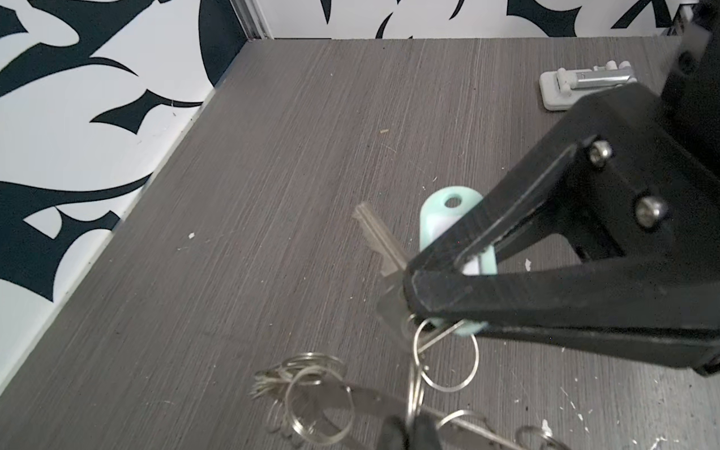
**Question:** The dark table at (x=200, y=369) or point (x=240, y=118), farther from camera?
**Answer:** The more distant is point (x=240, y=118).

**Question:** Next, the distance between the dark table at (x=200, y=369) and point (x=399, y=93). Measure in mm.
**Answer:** Just about 408mm.

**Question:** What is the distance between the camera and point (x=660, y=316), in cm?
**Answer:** The camera is 7.8cm from point (x=660, y=316).

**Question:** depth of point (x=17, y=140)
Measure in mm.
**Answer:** Looks like 452mm.

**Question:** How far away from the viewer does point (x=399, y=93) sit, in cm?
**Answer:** 54.8cm, roughly.

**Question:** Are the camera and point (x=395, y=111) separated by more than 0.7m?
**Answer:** No

